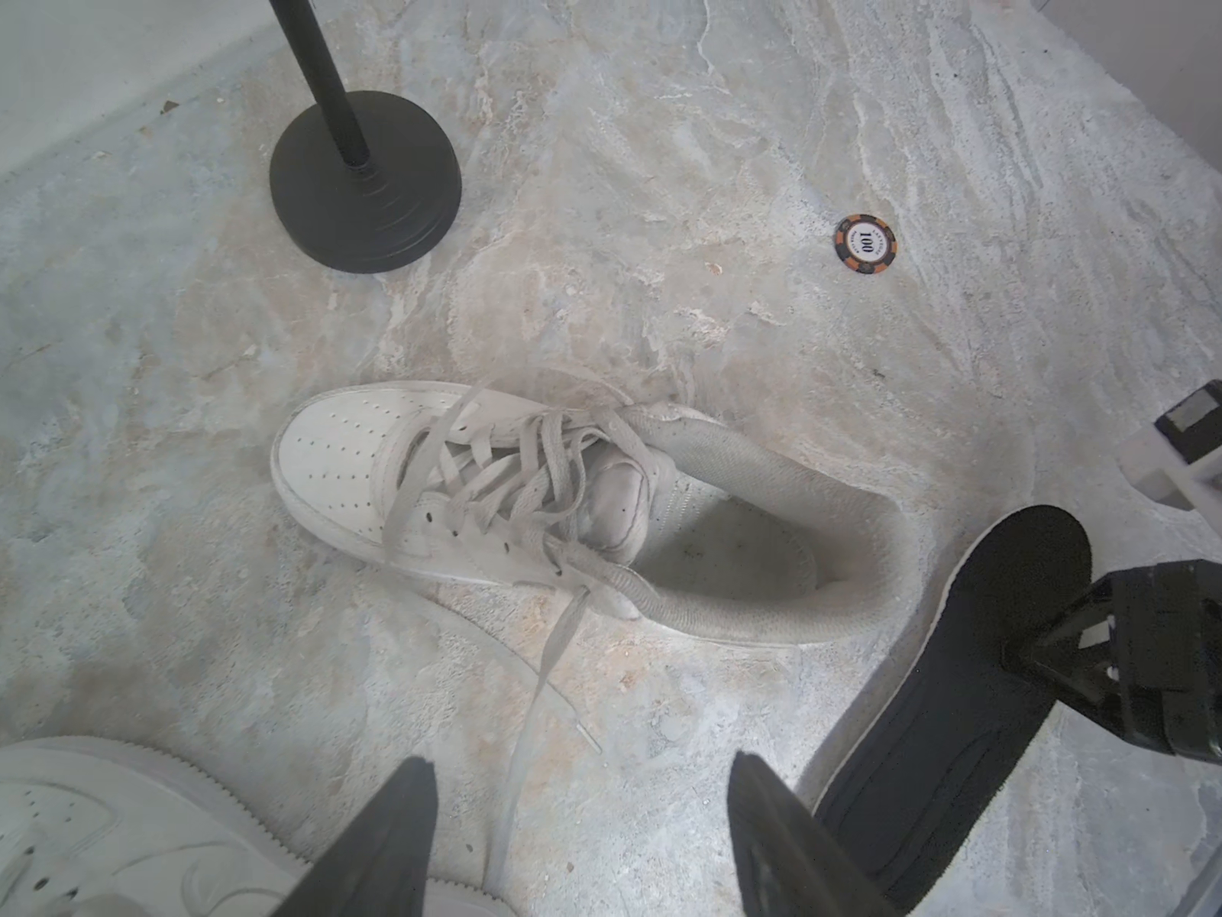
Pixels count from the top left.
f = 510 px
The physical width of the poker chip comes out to 4.1 centimeters.
